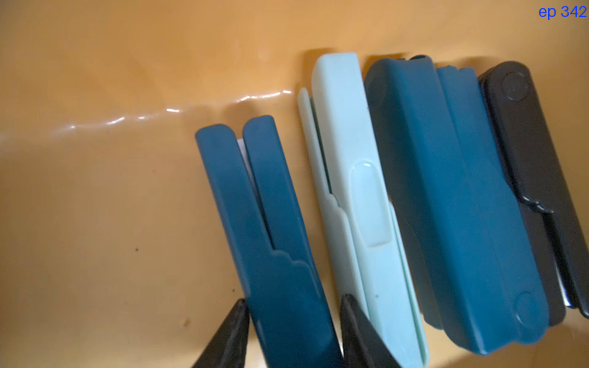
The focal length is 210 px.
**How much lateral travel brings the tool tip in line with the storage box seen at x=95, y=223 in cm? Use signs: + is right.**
-8.9

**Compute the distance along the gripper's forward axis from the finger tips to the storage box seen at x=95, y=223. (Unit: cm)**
1.6

